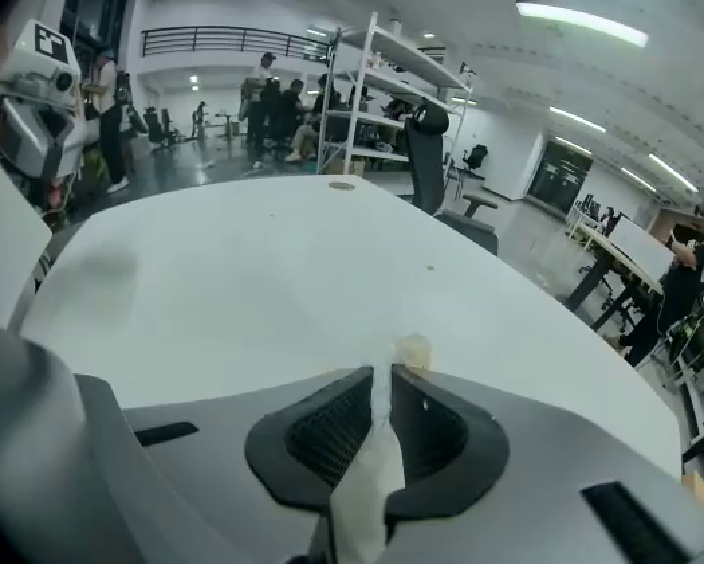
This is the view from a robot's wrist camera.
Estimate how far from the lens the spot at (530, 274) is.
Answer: About 169.9 cm
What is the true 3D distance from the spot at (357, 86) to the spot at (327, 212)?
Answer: About 194.3 cm
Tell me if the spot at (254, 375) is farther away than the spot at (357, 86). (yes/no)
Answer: No
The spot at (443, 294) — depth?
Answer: About 18.2 cm
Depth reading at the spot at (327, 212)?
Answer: About 29.1 cm
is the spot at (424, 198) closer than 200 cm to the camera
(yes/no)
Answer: Yes
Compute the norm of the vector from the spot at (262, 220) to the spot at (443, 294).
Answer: About 23.8 cm
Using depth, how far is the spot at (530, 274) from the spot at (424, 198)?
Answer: About 177.0 cm
